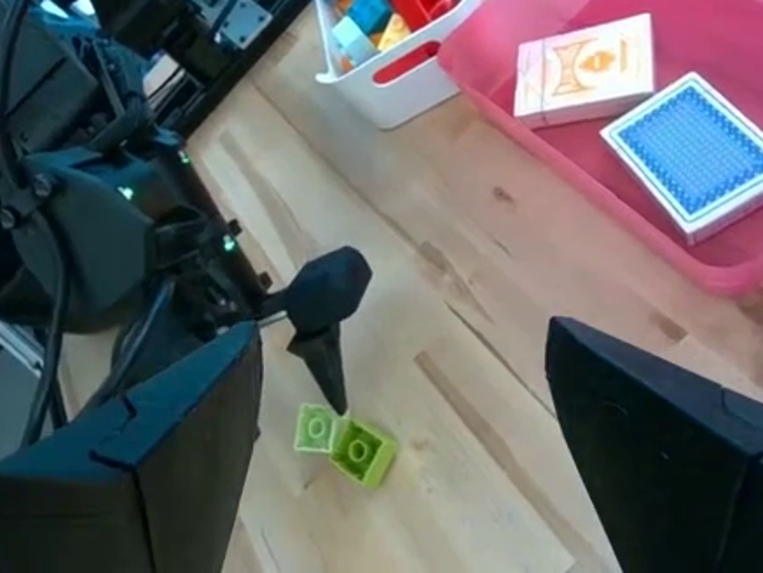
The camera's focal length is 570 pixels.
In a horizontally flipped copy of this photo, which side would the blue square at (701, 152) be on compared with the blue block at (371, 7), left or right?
left
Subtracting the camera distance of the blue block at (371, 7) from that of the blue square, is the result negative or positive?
negative
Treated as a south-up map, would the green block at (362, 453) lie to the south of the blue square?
no
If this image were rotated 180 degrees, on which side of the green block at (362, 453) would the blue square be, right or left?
left
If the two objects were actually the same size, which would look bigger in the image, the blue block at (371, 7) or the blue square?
the blue square
